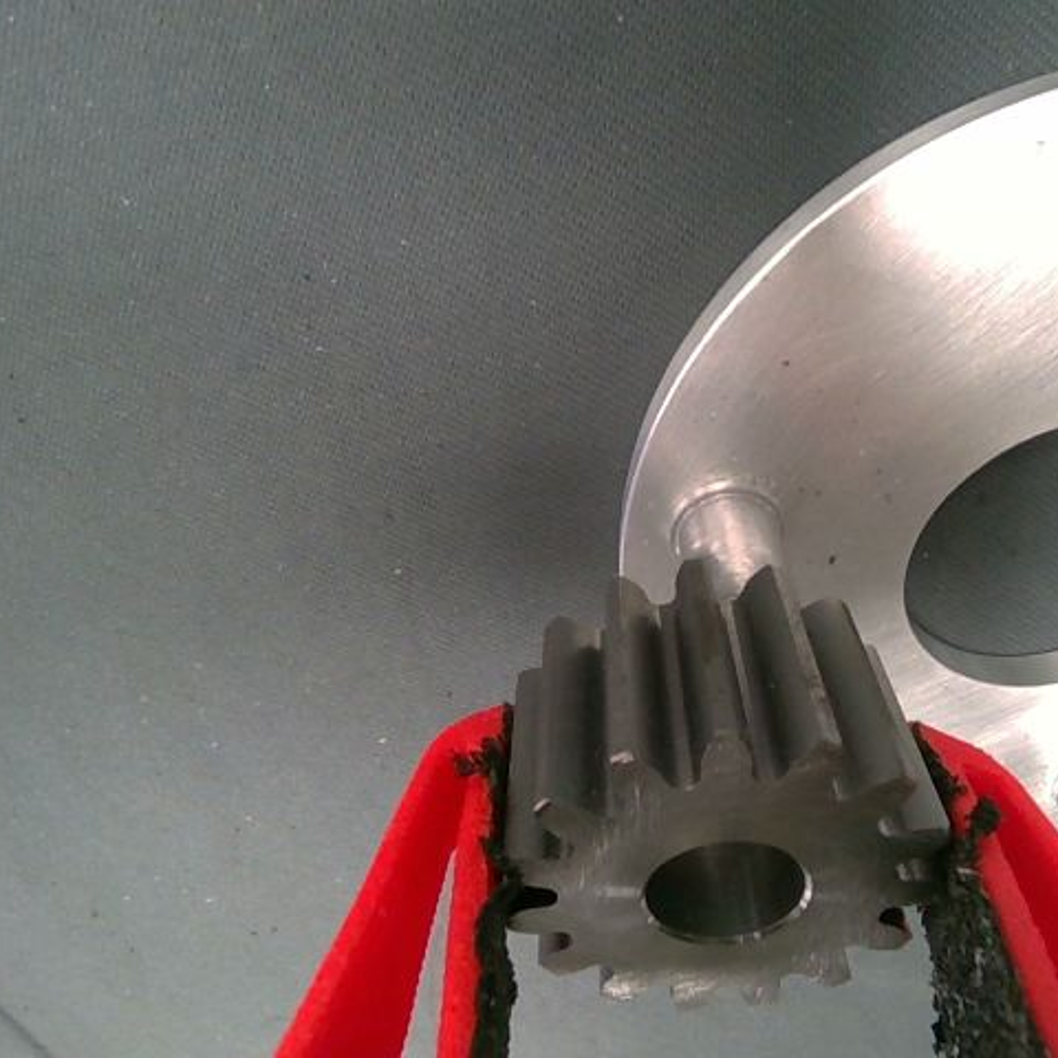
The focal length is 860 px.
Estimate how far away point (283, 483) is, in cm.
12.4
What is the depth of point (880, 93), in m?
0.098
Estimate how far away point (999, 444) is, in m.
0.119
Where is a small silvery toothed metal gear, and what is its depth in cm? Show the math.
Position in the image: (728, 816)
Endpoints: (512, 770), (938, 799)
Span in the image = sqrt((938 - 512)^2 + (799 - 770)^2) = 427 px
True span ≈ 3.9 cm
Depth = focal length * true span / span in the image = 860 * 3.9 / 427 = 7.9 cm
